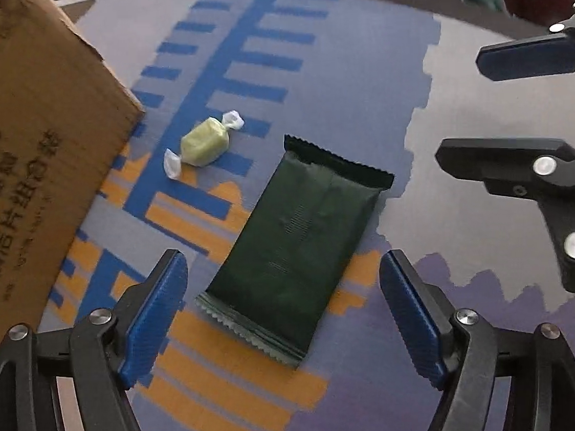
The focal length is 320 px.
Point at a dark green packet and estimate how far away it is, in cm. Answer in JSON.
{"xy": [271, 292], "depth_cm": 12.3}
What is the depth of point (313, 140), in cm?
15.7
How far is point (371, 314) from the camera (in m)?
0.12
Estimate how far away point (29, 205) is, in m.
0.12
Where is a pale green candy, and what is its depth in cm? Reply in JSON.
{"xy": [205, 141], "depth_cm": 15.7}
